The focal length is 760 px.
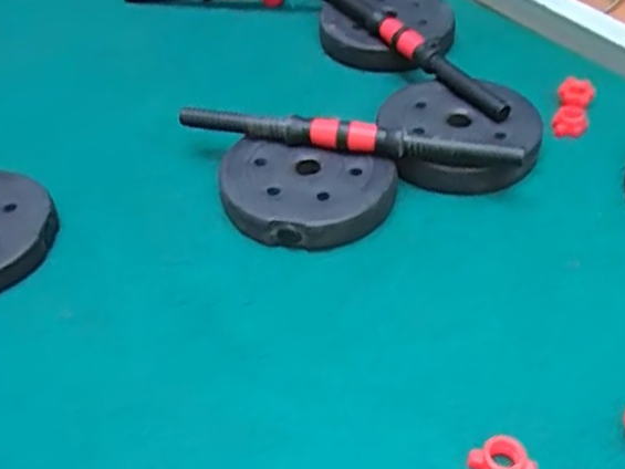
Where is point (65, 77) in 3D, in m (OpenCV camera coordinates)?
(-0.378, -0.240, 1.185)

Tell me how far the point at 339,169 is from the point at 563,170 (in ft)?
0.895

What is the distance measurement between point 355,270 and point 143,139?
0.394 m

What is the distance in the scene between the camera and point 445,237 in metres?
0.818

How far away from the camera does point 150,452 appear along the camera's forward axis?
2.088 feet

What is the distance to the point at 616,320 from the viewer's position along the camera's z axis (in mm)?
724

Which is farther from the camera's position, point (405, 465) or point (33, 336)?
point (33, 336)

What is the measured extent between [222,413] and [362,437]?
0.399 feet

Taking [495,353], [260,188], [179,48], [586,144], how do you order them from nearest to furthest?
[495,353]
[260,188]
[586,144]
[179,48]

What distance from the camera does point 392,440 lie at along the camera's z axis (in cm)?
63.4

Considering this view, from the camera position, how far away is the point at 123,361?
708 millimetres

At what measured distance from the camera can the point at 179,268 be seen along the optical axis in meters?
0.796

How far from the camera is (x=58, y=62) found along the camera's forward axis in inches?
47.55

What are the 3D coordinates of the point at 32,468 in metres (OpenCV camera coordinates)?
(-0.228, 0.191, 0.631)

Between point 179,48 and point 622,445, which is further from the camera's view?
point 179,48

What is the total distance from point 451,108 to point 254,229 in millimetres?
310

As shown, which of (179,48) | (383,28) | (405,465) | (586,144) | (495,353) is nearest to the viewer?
(405,465)

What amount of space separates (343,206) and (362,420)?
9.41 inches

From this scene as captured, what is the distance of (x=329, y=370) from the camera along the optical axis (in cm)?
69.0

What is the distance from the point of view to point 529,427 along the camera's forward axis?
638mm

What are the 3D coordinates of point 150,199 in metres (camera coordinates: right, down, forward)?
(-0.187, -0.040, 0.892)

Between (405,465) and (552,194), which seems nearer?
(405,465)

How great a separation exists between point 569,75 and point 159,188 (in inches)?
21.72
